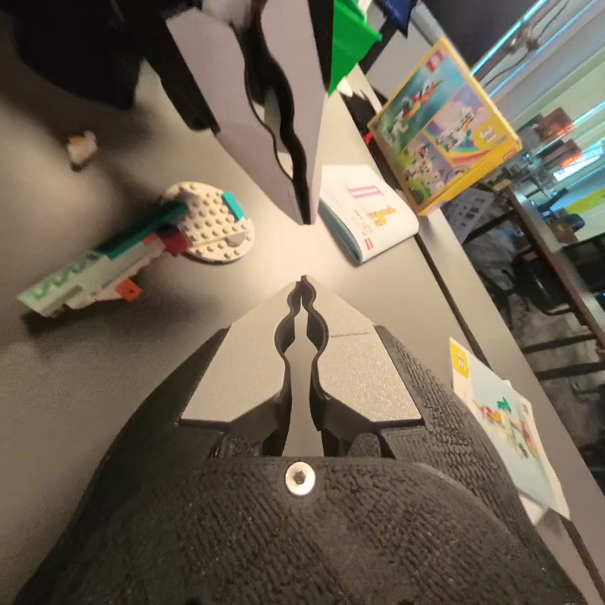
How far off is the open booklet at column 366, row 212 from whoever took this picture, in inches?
Depth: 11 in.
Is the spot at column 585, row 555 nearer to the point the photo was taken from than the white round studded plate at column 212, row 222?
No
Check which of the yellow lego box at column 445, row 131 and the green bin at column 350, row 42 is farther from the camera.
The yellow lego box, I'd say.
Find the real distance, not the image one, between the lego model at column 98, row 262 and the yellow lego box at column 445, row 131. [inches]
Approximately 18 in.
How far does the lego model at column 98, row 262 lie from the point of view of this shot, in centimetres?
The camera is 11 cm from the lego model at column 98, row 262.
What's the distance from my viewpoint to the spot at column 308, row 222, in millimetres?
I'd estimate 155 mm.
